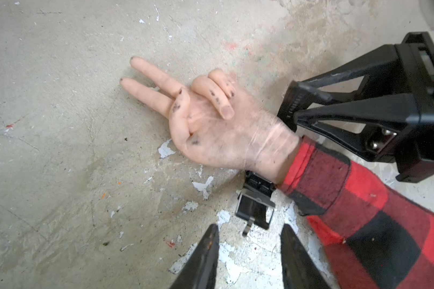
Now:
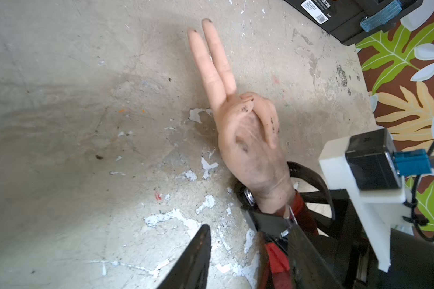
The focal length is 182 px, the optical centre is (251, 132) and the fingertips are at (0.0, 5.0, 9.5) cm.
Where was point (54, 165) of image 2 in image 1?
[80, 270]
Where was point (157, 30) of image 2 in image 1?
[94, 108]
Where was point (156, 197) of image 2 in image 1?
[169, 245]
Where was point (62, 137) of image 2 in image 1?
[74, 246]
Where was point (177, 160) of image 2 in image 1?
[170, 201]
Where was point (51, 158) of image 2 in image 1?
[75, 267]
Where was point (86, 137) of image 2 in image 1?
[89, 235]
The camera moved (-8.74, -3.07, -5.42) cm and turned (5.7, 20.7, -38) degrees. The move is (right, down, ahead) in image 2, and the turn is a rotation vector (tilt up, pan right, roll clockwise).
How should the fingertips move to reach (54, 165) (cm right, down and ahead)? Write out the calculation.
In image 1: (80, 270)
Lens distortion: small
Corrected for the turn = (80, 270) rotated by (-5.7, -20.7, 38) degrees = (-290, 129)
Parallax in x = -290 - 54 = -344 px
Pixels from centre = -290 - 251 = -541 px
Depth = (focal length * move right - pixels from centre * move ahead) / parallax = (182 * (-8.74) - (-541) * (-5.42)) / (-344) = (-1590.68 - 2932.22) / (-344) = -4522.9 / (-344) = 13.1 cm
Right of the camera ≈ -14.3 cm
Down from the camera ≈ 2.2 cm
From the fingertips = (right, down, depth) - fingertips = (-14.3, 2.2, 13.1) - (0.0, 5.0, 9.5) = (-14.3, -2.8, 3.6) cm
Between the fingers? no
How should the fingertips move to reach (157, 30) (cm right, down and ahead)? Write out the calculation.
In image 1: (94, 108)
Lens distortion: small
Corrected for the turn = (94, 108) rotated by (-5.7, -20.7, 38) degrees = (16, -39)
Parallax in x = 16 - 157 = -141 px
Pixels from centre = 16 - 251 = -235 px
Depth = (focal length * move right - pixels from centre * move ahead) / parallax = (182 * (-8.74) - (-235) * (-5.42)) / (-141) = (-1590.68 - 1273.7) / (-141) = -2864.38 / (-141) = 20.3 cm
Right of the camera ≈ -10.5 cm
Down from the camera ≈ -10.7 cm
From the fingertips = (right, down, depth) - fingertips = (-10.5, -10.7, 20.3) - (0.0, 5.0, 9.5) = (-10.5, -15.7, 10.8) cm
Between the fingers? no
